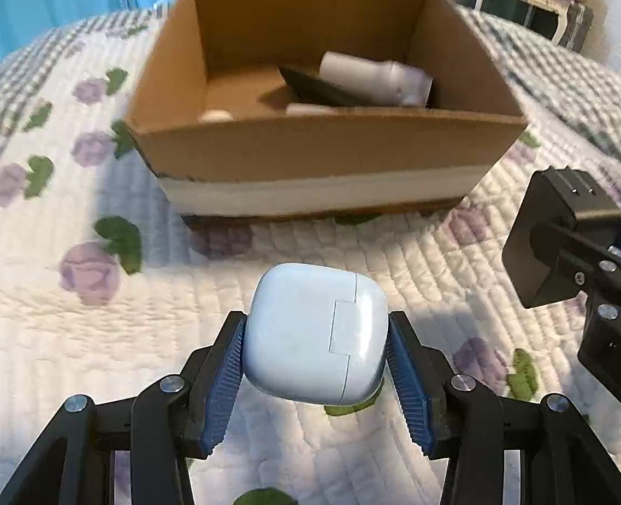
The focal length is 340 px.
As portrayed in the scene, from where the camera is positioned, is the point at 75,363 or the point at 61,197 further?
the point at 61,197

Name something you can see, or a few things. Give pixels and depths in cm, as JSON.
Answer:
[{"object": "white earbud case", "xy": [318, 333], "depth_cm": 9.8}, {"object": "cardboard box", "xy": [329, 150], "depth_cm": 16.0}]

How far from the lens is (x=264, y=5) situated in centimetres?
23.3

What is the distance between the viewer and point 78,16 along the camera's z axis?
1.029 m

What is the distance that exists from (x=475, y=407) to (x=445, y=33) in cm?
27.9

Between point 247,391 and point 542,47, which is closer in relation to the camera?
point 247,391

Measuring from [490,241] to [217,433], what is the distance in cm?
22.9

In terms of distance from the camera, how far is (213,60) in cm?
27.9

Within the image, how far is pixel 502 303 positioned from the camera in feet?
0.691

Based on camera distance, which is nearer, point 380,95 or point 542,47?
point 380,95

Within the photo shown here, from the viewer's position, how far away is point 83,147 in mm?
226

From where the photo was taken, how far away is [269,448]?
0.509ft

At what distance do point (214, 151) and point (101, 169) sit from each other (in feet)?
0.456

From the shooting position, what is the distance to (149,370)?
0.169 m

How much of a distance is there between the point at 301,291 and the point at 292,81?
0.741 feet

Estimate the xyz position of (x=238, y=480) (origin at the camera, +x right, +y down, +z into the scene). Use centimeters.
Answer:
(-3.7, 11.6, 14.0)

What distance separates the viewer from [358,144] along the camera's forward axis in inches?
6.23

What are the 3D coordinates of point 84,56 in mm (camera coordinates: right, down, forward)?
(-278, -234, 289)
